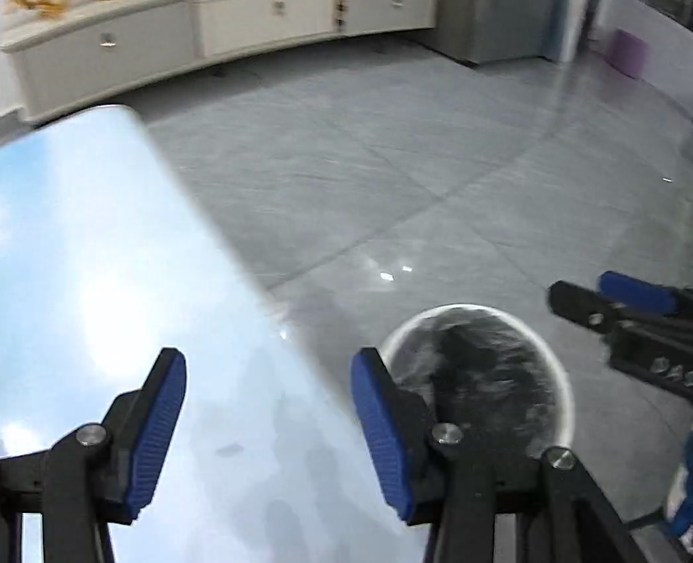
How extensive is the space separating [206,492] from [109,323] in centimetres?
10.5

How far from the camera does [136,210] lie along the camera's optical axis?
24.3 cm

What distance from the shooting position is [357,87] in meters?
1.417

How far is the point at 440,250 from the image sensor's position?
913 millimetres

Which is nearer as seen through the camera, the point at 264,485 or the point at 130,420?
the point at 130,420

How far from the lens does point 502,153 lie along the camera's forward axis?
123.2cm

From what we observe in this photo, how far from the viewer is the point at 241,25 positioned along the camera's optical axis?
3.871 feet

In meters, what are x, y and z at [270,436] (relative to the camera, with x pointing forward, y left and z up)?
(0.169, 0.032, -0.070)

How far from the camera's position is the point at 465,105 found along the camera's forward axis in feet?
4.728

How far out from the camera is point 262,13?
1.196 m

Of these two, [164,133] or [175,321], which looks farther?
[164,133]

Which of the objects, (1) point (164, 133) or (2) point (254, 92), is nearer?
(1) point (164, 133)

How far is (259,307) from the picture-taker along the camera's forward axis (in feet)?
0.691

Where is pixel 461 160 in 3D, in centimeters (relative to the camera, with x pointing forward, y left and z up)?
(116.7, -36.1, 35.8)

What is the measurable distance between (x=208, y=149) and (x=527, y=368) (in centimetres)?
99.4

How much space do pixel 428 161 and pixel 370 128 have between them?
0.228 meters

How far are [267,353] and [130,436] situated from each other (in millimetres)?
125
